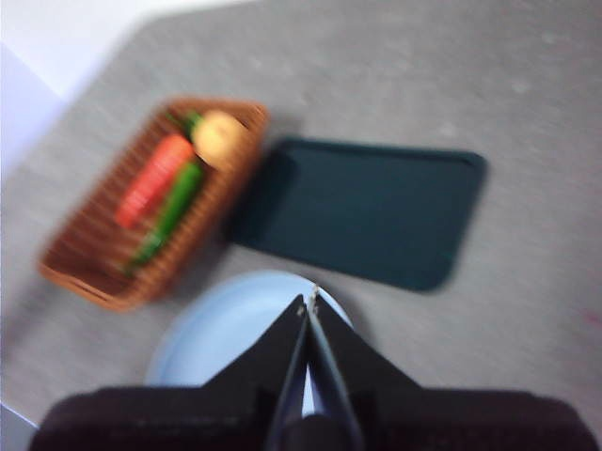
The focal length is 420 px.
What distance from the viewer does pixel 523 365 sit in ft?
1.058

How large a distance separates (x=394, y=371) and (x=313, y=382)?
1.53 inches

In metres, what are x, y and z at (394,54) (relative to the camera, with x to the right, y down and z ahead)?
(0.115, -0.228, 0.568)

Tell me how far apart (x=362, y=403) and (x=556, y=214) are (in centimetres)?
37.5

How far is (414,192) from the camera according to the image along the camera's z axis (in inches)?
17.17

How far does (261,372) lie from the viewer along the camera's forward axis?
8.4 centimetres

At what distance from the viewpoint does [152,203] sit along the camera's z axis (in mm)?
554

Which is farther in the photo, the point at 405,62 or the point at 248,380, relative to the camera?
the point at 405,62

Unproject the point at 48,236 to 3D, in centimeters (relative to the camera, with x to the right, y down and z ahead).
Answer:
(-38.0, 1.8, 62.3)

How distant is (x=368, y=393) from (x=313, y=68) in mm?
607

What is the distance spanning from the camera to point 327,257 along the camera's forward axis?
43.0 cm

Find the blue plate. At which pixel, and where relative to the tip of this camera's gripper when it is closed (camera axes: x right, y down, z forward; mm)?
(227,330), offset (-83, 83, 300)

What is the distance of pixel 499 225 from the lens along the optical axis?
388mm

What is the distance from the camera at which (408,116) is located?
49.7 centimetres

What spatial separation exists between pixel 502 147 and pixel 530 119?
1.71 inches

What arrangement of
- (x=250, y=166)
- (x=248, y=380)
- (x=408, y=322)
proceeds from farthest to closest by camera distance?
1. (x=250, y=166)
2. (x=408, y=322)
3. (x=248, y=380)

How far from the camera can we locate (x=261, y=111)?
50.1 cm

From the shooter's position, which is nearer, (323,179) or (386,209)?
(386,209)
